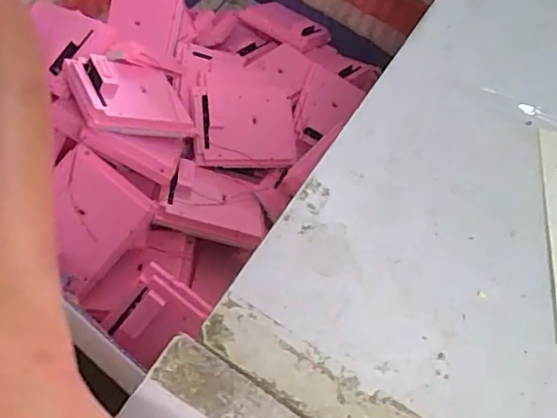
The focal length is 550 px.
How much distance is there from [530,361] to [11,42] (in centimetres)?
30.5

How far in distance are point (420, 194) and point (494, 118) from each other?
83 millimetres

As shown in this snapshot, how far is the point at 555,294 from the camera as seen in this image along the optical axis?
30.9cm

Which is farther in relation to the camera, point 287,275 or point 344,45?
point 344,45

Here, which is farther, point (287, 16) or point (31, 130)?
point (287, 16)

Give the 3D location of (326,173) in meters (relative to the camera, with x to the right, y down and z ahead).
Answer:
(0.028, -0.021, 0.325)

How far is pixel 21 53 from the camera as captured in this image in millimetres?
257

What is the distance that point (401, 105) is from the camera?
0.354 metres

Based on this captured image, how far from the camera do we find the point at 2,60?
0.812ft

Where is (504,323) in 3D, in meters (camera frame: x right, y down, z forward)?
(0.119, 0.060, 0.299)

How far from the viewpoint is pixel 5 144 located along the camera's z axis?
0.228 m

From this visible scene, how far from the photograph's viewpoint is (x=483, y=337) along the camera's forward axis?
0.295m

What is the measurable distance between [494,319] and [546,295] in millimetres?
34

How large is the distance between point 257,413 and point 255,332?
0.124ft

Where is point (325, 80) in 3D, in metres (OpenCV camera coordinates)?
(0.082, -0.223, 0.950)

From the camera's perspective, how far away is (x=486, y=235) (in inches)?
12.63

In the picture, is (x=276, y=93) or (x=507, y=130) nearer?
(x=507, y=130)

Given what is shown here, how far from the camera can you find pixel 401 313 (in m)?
0.294

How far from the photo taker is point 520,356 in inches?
11.53

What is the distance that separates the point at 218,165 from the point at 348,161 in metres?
0.529

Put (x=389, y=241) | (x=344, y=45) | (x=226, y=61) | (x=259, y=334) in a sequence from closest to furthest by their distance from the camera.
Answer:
(x=259, y=334) → (x=389, y=241) → (x=226, y=61) → (x=344, y=45)

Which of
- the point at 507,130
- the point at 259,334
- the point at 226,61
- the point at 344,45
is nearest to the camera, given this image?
the point at 259,334

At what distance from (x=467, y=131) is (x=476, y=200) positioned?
0.051 meters
